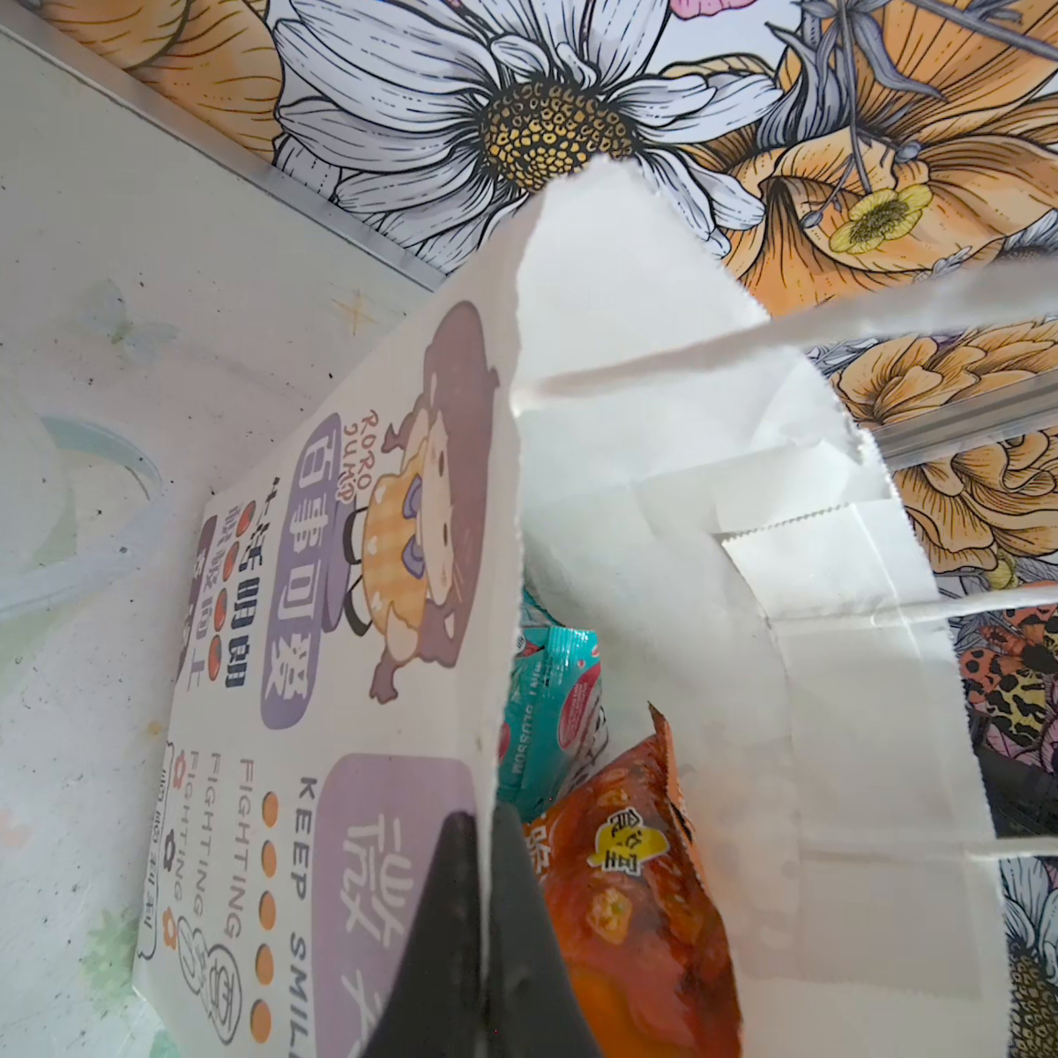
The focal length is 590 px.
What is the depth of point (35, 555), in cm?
26.0
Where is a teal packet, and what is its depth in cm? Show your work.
Pixel: (553, 733)
Endpoints: (540, 814), (570, 628)
Size in the image = sqrt((570 - 540)^2 + (814 - 628)^2) = 188 px
True size ≈ 6.8 cm
Distance = focal length * true size / size in the image = 590 * 6.8 / 188 = 21.3 cm
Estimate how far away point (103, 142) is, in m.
0.325
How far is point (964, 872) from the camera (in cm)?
19.2
